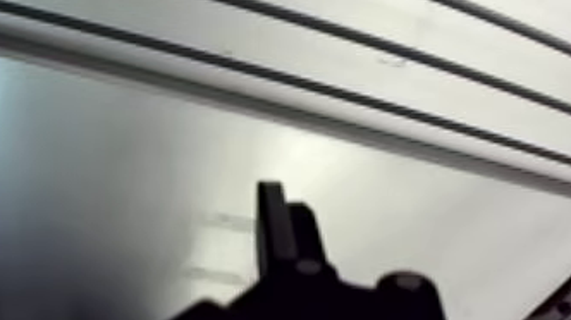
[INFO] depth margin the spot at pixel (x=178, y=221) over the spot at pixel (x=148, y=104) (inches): 3.6
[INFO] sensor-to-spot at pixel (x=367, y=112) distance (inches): 19.7
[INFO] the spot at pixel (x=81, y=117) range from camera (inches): 18.2
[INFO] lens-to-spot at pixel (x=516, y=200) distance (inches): 22.5
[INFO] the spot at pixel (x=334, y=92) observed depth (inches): 19.2
